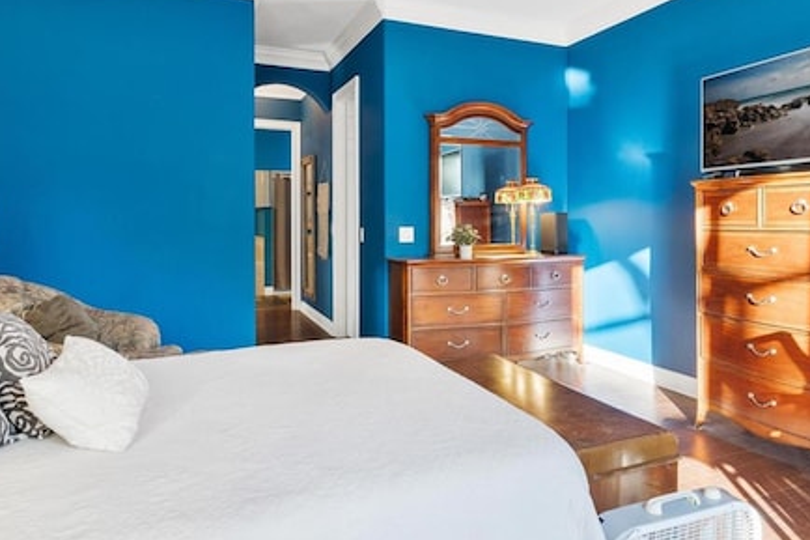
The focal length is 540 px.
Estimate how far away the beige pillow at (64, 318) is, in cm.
226.2
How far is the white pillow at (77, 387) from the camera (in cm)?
126.1
